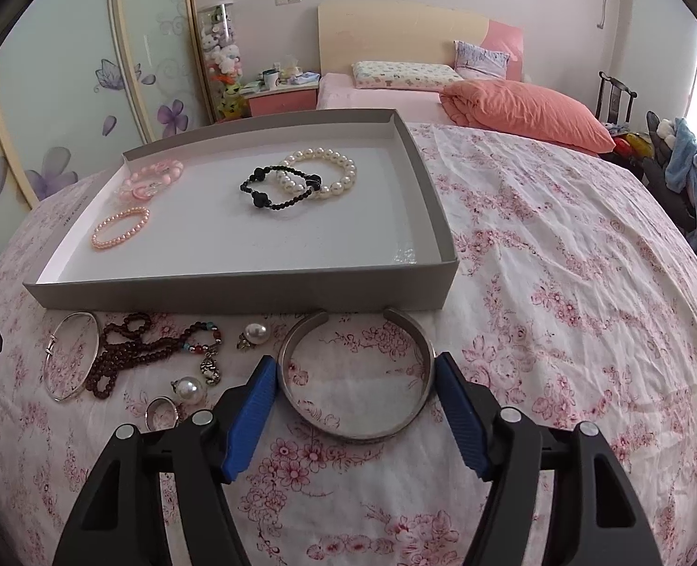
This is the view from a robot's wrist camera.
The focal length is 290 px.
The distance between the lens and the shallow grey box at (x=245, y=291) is 122 millimetres.
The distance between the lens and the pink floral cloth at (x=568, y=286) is 145 millimetres.
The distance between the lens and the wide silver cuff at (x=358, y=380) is 120 millimetres.
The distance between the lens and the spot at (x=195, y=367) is 124 millimetres.
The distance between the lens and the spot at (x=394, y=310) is 133 millimetres.
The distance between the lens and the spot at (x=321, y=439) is 104 millimetres.
